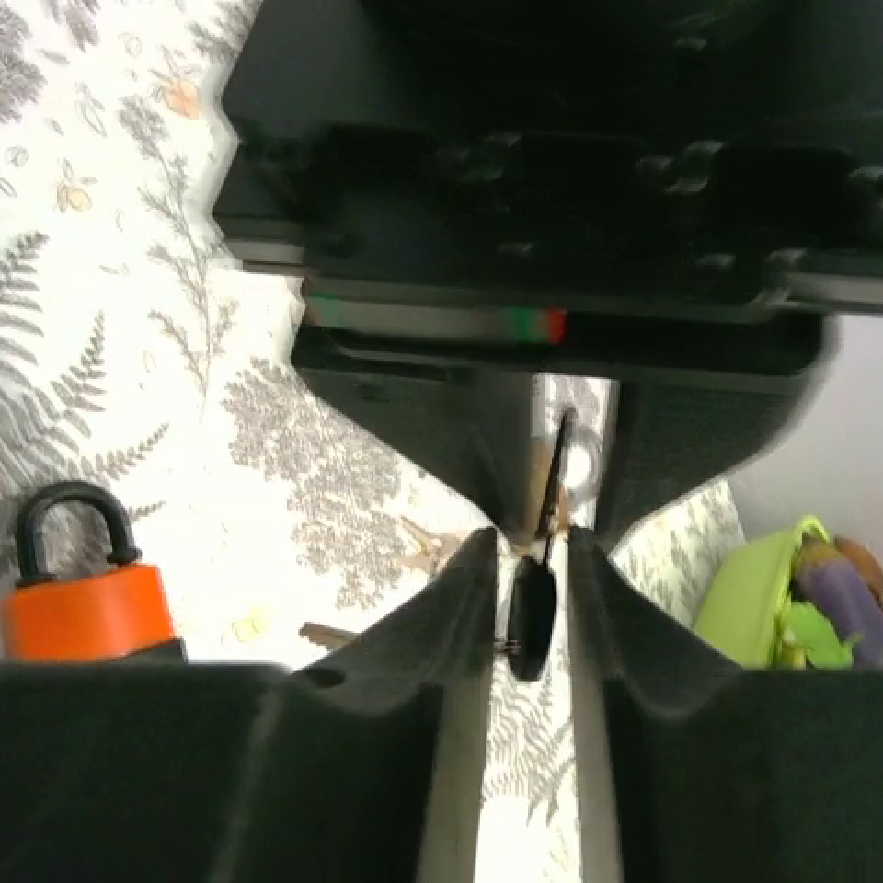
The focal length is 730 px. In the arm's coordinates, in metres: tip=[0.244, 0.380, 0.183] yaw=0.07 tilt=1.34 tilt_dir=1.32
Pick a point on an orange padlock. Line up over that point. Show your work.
Orange padlock: at (109, 615)
Where the gripper would land: (531, 542)
Offset right in the picture ≈ -0.020 m
Offset up in the picture ≈ -0.010 m
Picture right, in the arm's axes = (cos(yaw), sin(yaw)) = (cos(0.07), sin(0.07)) = (0.998, 0.070)
Picture up, in the arm's axes = (-sin(yaw), cos(yaw)) = (-0.070, 0.998)
Move = offset right · picture right + offset up · picture up = -0.020 · (0.998, 0.070) + (-0.010) · (-0.070, 0.998) = (-0.019, -0.011) m
Target = tip + move = (0.244, 0.380) + (-0.019, -0.011) = (0.225, 0.369) m
Distance to move = √((-0.019)² + (-0.011)²) = 0.022 m
Lined up to begin with (within 0.02 m)? 0.022 ≥ 0.02, so no
